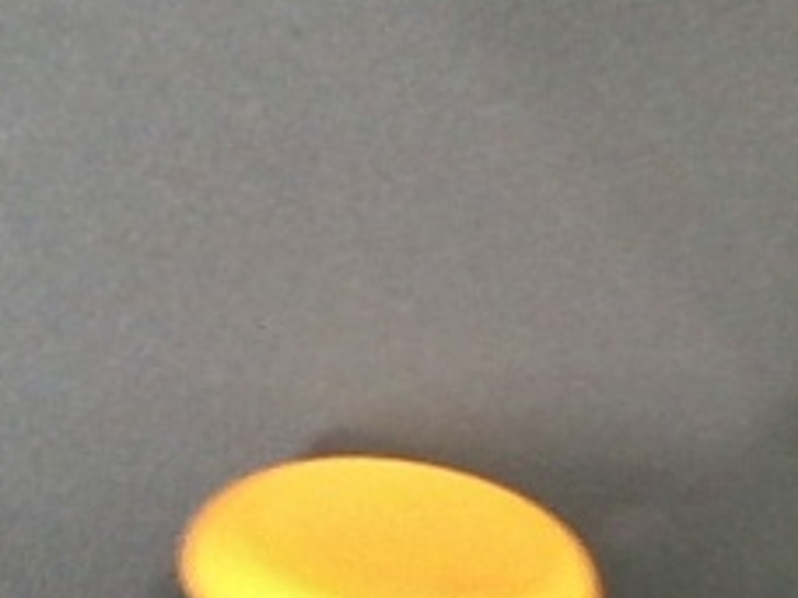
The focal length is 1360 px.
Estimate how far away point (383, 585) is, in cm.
12.6
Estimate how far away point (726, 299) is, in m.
0.145
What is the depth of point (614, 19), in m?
0.136
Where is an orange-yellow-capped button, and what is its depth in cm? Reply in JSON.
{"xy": [400, 578], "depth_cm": 12.7}
